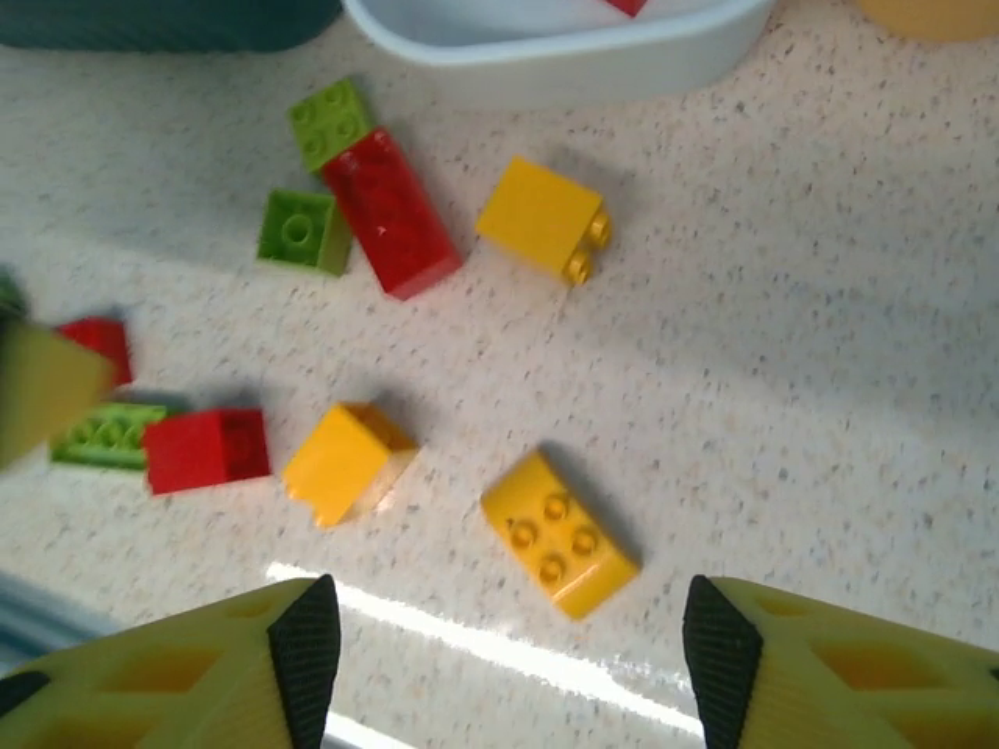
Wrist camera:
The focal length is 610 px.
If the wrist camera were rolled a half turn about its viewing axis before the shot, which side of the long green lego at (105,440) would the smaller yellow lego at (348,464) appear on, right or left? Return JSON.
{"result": "left"}
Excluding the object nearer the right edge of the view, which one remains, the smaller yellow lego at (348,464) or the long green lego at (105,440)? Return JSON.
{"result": "the long green lego"}
